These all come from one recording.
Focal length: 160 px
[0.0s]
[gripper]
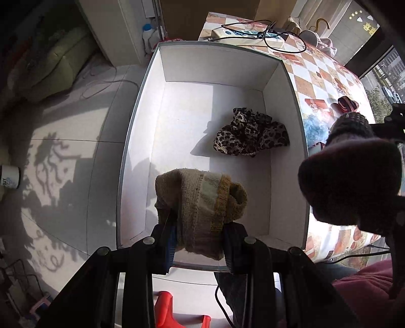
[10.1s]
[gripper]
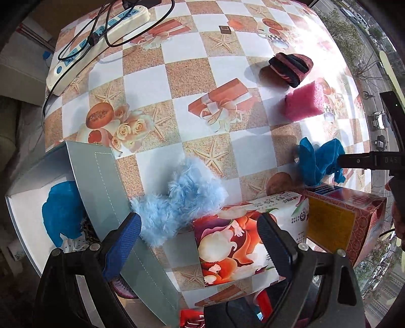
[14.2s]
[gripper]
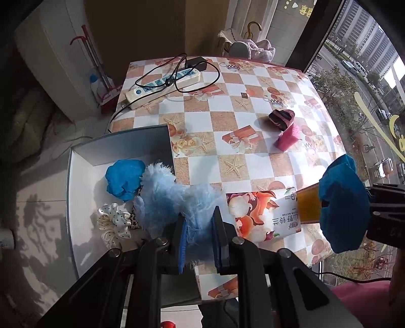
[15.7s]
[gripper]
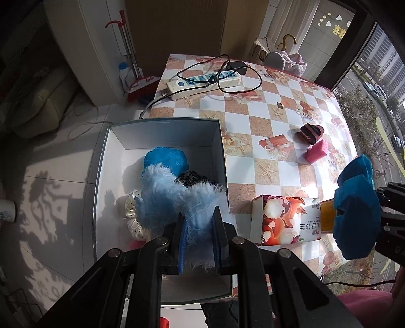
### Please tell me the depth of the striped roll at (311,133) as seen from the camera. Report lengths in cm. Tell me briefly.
I'd say 33.8 cm.

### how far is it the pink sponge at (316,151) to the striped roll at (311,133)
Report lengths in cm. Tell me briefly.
My estimate is 6.6 cm.

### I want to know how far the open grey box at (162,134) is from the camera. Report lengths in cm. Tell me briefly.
Around 29.2 cm.

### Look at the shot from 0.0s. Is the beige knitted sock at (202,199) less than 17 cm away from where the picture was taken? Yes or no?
Yes

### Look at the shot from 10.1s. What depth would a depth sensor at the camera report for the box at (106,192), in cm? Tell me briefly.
That's 14.9 cm.

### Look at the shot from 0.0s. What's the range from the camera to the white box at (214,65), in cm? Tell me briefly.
Depth: 22.3 cm.

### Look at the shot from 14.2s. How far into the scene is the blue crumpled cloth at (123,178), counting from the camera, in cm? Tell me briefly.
That's 23.8 cm.

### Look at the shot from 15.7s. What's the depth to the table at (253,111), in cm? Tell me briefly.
39.0 cm, roughly.

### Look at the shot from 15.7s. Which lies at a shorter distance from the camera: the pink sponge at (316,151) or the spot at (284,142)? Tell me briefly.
Should be the pink sponge at (316,151).

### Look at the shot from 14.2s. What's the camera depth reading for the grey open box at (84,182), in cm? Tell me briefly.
Around 26.1 cm.

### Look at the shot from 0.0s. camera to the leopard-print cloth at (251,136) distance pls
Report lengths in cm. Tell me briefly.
The leopard-print cloth at (251,136) sits about 21.6 cm away.

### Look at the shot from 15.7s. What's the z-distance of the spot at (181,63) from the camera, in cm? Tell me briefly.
It's 44.6 cm away.

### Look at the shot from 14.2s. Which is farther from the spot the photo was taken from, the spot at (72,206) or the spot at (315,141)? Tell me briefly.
The spot at (315,141).

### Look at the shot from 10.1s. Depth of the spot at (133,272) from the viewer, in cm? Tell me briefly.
About 13.1 cm from the camera.

